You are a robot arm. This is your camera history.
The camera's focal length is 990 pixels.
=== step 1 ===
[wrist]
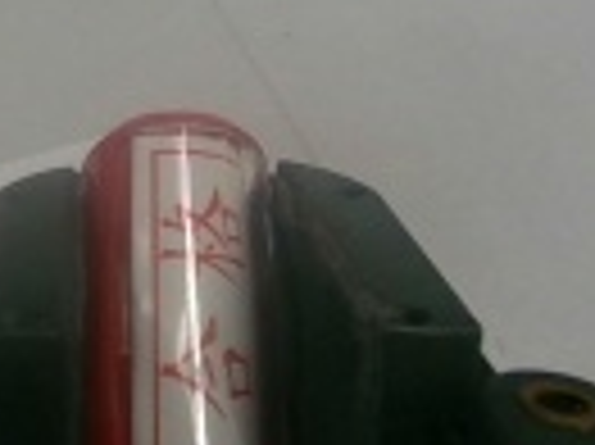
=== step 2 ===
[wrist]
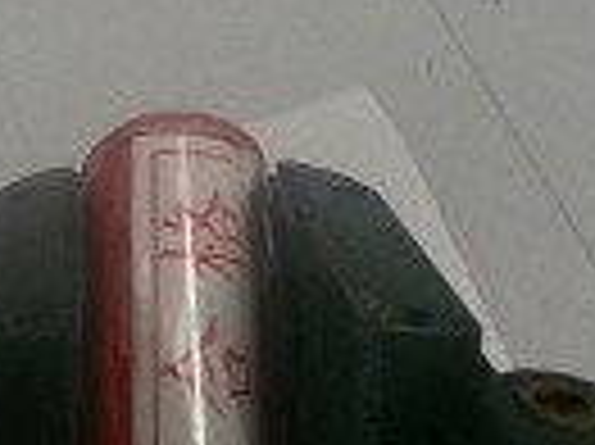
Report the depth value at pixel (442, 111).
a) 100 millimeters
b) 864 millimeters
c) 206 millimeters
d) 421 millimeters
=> c
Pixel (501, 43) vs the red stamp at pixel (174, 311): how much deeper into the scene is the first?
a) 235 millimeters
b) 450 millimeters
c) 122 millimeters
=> c
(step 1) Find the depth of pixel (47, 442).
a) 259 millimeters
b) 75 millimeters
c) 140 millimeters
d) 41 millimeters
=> b
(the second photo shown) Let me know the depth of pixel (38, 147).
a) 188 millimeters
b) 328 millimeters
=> a
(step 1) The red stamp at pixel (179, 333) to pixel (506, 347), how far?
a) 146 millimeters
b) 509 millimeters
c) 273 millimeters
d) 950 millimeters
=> a
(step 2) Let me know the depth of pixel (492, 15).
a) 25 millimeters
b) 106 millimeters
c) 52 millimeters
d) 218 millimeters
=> d
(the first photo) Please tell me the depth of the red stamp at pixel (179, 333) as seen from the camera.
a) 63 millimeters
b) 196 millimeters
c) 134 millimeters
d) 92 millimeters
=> d
